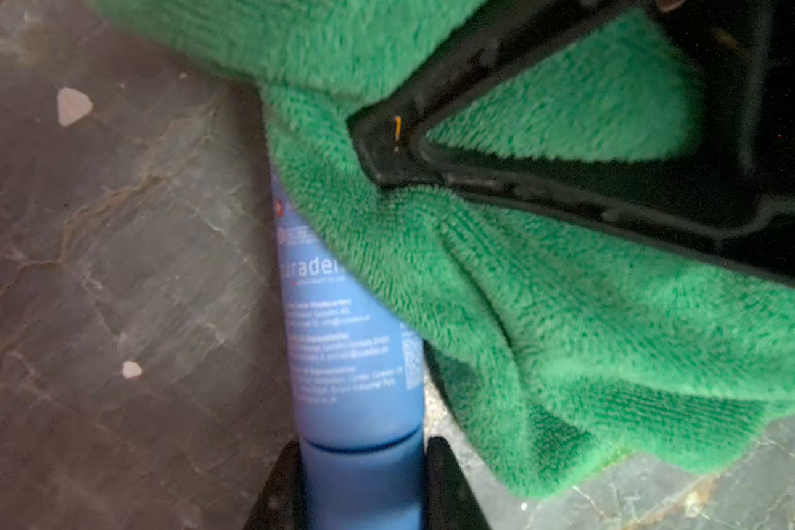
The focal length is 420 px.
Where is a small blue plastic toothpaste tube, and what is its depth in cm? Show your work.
Pixel: (357, 361)
Edge pixels: (290, 372), (423, 359)
Size in pixels = √((423 - 290)² + (372 - 359)²) = 134 px
Real size ≈ 2.8 cm
Distance = focal length · real size / size in pixels = 420 · 2.8 / 134 = 8.8 cm
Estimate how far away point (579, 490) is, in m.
0.12
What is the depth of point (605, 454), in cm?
10.8
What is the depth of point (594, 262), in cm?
8.4
